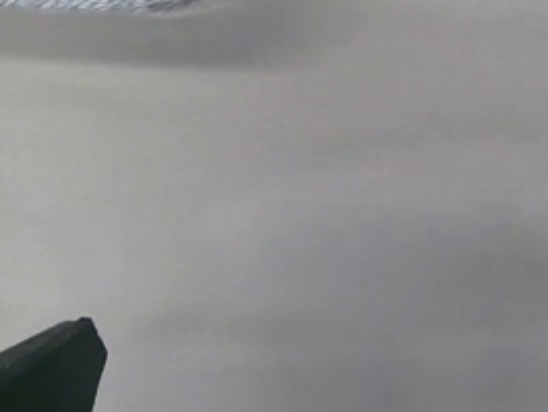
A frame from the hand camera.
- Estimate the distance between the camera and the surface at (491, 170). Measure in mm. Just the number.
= 249
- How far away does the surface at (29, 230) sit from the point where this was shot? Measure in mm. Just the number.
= 245
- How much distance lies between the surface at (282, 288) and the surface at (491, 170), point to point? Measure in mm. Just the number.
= 75
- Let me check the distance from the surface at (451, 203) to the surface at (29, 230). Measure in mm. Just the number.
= 127
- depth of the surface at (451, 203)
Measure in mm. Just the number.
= 249
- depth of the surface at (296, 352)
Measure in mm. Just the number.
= 248
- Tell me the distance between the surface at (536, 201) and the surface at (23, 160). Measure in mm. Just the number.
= 156
